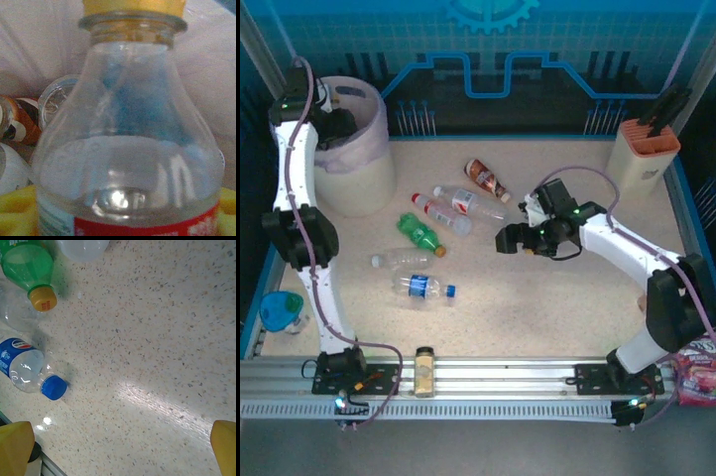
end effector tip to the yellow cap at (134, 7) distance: 77 mm
